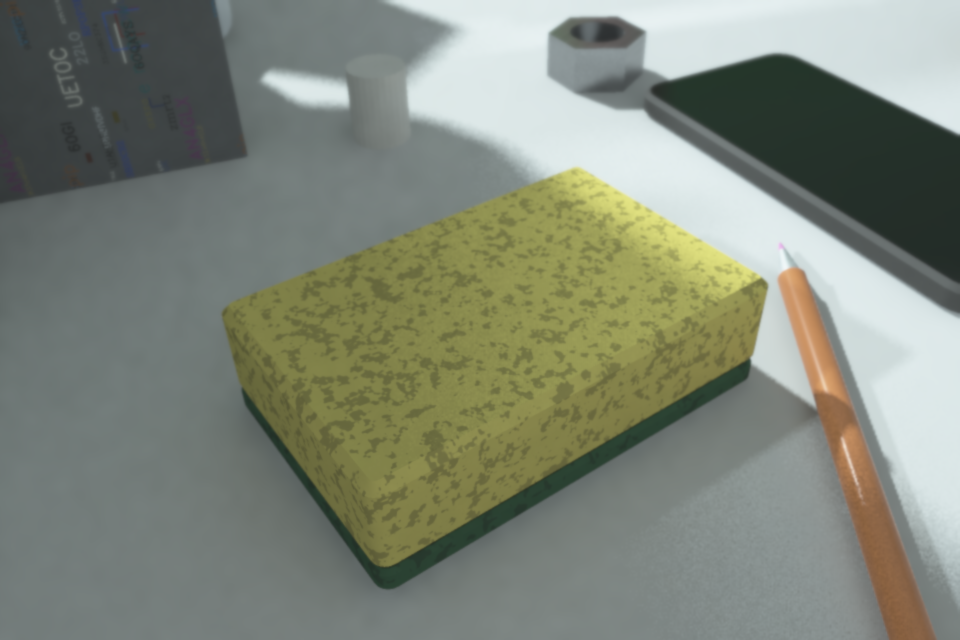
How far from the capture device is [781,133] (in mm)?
287

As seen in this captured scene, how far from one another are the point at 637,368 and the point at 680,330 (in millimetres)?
13

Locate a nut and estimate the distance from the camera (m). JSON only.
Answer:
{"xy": [595, 58], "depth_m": 0.324}

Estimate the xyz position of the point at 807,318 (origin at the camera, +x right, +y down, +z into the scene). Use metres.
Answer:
(0.079, 0.000, 0.215)

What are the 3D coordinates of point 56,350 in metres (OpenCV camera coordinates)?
(-0.106, 0.008, 0.224)

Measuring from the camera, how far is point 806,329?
21.3cm

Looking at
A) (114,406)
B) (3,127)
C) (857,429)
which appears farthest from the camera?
(3,127)

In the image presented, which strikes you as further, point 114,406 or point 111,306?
point 111,306

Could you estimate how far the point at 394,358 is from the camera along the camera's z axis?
6.86 inches

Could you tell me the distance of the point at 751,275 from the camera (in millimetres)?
192

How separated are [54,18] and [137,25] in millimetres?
22

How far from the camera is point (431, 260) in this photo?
0.200m

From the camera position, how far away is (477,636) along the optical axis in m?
0.159

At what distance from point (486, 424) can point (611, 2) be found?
0.302 metres

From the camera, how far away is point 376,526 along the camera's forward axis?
0.154m

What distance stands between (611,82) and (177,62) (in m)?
0.153

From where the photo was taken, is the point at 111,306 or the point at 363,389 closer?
the point at 363,389

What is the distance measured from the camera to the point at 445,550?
0.170 metres
